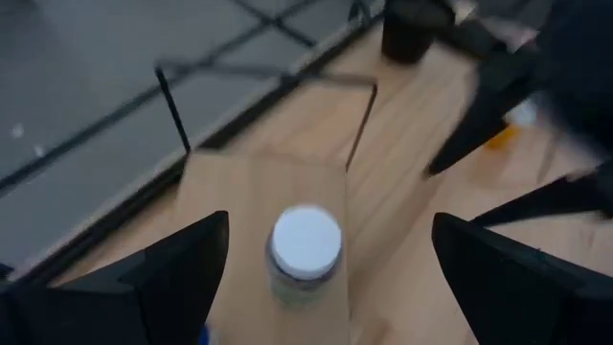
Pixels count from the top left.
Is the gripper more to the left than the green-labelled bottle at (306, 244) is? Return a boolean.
False
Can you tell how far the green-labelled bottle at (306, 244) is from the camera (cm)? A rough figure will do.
22
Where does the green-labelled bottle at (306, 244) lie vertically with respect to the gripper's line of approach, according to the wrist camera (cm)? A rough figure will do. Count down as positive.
+7
